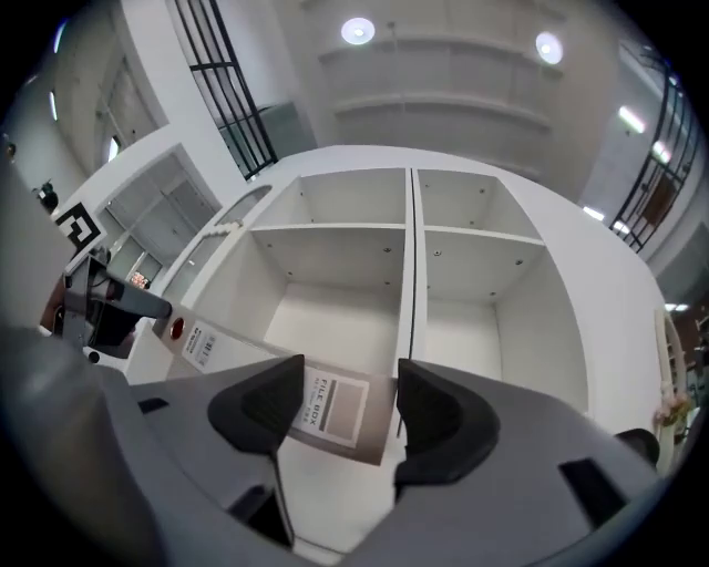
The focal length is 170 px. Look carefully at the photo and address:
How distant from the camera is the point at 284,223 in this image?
1.744 feet

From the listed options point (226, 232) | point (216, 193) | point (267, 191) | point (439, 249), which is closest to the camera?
point (439, 249)

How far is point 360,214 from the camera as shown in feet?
2.121

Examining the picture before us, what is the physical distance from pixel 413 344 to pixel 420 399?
0.123m

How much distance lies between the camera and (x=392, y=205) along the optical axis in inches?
22.83

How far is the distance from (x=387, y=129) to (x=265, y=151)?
2.340 m

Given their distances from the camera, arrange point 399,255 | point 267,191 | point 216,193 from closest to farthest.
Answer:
point 399,255 → point 267,191 → point 216,193

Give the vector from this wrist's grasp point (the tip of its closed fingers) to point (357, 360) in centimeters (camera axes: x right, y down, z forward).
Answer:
(1.6, 15.3, 29.9)

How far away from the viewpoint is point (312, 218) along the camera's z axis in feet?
2.345

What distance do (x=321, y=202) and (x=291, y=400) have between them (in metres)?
0.684

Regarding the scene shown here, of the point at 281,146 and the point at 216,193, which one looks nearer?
the point at 216,193

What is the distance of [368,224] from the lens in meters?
0.321

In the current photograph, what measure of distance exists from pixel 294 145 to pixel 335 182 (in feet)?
11.302

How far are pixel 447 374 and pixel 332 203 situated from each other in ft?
2.234

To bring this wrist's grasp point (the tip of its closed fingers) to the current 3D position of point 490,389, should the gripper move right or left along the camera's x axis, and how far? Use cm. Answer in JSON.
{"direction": "right", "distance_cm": 6.0}

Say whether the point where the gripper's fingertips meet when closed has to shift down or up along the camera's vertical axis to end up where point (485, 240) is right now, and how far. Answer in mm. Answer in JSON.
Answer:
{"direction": "up", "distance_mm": 127}

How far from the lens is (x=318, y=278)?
20.54 inches

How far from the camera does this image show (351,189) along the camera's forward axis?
57.2 cm

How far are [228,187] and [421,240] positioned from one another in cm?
213.9

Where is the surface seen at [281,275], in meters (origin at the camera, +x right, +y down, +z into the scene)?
(-0.247, -0.018, 0.550)

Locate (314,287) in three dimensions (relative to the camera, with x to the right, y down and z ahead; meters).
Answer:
(-0.135, 0.024, 0.560)

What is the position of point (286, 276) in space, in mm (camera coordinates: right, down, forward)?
(-236, -14, 563)

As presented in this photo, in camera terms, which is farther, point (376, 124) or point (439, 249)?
point (376, 124)

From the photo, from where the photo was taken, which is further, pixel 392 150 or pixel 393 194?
pixel 392 150

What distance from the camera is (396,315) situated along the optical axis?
45.8 centimetres

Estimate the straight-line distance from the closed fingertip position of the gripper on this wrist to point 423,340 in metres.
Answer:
0.119

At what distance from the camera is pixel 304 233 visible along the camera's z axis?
0.367 meters
